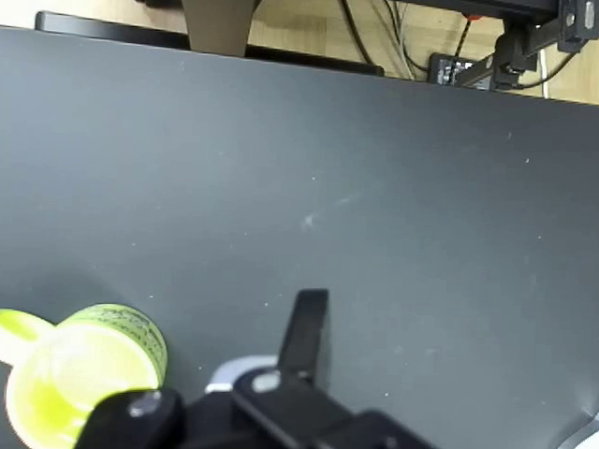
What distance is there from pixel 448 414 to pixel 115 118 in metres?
0.36

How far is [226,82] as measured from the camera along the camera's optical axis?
1.767 ft

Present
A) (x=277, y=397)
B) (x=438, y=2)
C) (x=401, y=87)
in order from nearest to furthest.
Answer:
(x=277, y=397)
(x=438, y=2)
(x=401, y=87)

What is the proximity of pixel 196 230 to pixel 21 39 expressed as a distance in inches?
7.10

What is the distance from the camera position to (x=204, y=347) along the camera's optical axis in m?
0.54

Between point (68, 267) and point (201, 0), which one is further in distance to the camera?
point (201, 0)

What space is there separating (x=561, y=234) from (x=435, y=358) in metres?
0.15

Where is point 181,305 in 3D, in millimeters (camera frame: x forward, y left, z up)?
(541, 89, -62)

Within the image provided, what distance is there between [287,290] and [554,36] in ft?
0.94

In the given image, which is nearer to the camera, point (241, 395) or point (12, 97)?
point (241, 395)

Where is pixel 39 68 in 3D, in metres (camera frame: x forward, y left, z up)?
(0.523, 0.183, 0.111)

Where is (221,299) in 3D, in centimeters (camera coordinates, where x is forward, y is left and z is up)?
(54.4, 5.9, -5.9)

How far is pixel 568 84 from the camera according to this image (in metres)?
1.39

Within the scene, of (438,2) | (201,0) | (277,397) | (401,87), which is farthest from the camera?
(201,0)

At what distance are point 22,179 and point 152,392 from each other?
449 mm

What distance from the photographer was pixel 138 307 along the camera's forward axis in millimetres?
537

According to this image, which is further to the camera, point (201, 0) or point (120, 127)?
point (201, 0)

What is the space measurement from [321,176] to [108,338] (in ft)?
0.66

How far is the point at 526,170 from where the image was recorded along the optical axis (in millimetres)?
570

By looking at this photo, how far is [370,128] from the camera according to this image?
553 mm

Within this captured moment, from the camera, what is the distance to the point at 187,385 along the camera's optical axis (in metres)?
0.54

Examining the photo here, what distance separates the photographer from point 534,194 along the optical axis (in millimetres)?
572

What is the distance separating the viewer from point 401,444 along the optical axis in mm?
91
